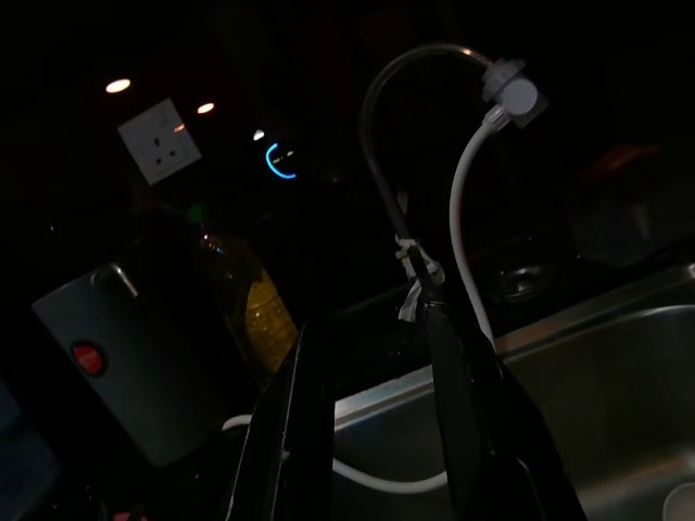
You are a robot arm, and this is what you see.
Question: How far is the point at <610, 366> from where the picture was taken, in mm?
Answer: 434 mm

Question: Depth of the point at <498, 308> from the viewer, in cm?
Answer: 49 cm

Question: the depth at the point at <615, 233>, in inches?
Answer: 18 in

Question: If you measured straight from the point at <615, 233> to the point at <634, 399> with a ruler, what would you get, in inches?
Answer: 7 in

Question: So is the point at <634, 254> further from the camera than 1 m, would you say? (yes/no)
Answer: No

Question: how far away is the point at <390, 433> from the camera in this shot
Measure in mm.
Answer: 469 mm

